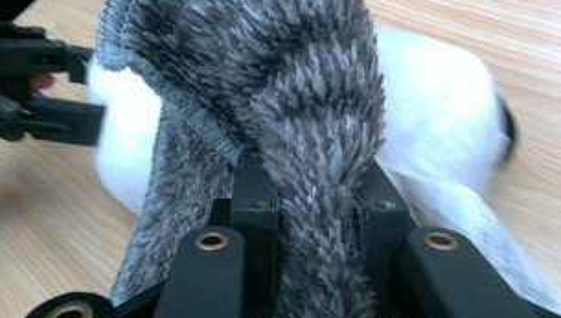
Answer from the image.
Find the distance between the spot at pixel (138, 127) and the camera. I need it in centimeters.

20

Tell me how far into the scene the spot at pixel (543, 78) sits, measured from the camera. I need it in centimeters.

25

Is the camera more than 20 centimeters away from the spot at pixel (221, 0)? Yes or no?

no

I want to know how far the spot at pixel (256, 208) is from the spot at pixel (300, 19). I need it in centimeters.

4

